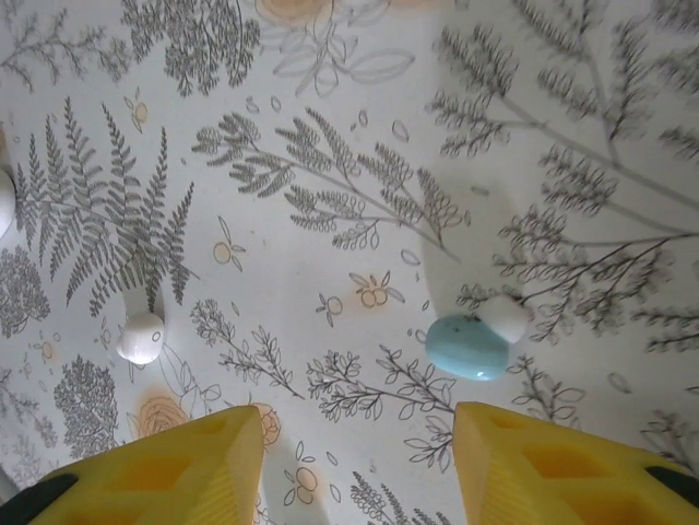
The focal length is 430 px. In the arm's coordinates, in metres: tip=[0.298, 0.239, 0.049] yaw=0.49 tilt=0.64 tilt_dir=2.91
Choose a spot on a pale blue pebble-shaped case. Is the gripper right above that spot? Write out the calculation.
Pale blue pebble-shaped case: at (462, 345)
Where the gripper would land: (419, 377)
Error right in the picture ~ 0.015 m
Error up in the picture ~ 0.013 m
Picture right, in the arm's axes = (cos(yaw), sin(yaw)) = (cos(0.49), sin(0.49)) = (0.882, 0.471)
Picture up, in the arm's axes = (-sin(yaw), cos(yaw)) = (-0.471, 0.882)
Move = error right * picture right + error up * picture up = 0.015 * (0.882, 0.471) + 0.013 * (-0.471, 0.882) = (0.007, 0.019) m
New position = tip + move = (0.298, 0.239) + (0.007, 0.019) = (0.305, 0.258) m
Length of the move = sqrt(0.007**2 + 0.019**2) = 0.02025 m
Lined up (within 0.02 m)? 0.02025 >= 0.02, so no
